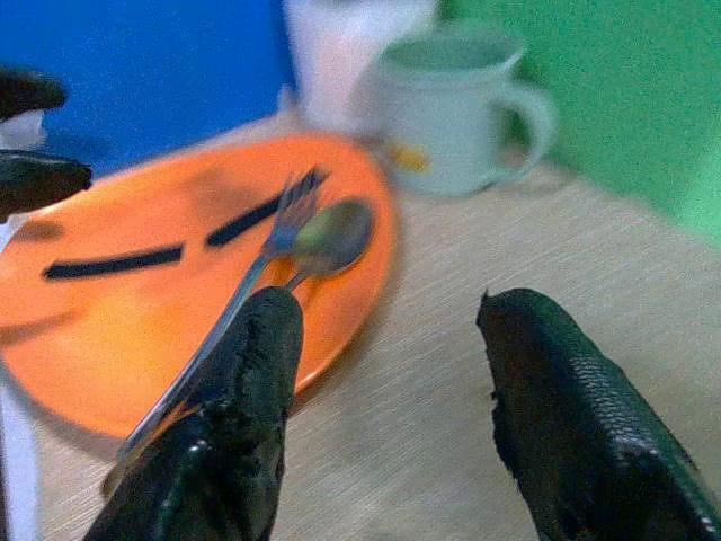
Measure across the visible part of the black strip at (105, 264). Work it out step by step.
True span ≈ 8.0 cm
Edges: (43, 274), (181, 253)
Span in the image = √((181 - 43)² + (274 - 253)²) = 140 px
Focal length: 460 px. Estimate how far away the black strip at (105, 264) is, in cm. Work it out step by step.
Depth = focal length · true span / span in the image = 460 · 8.0 / 140 = 26.3 cm
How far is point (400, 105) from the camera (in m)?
0.26
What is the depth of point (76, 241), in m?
0.29
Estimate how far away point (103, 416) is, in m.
0.19
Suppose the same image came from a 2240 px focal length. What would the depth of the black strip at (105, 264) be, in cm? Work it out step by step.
Depth = focal length · true span / span in the image = 2240 · 8.0 / 140 = 128.0 cm
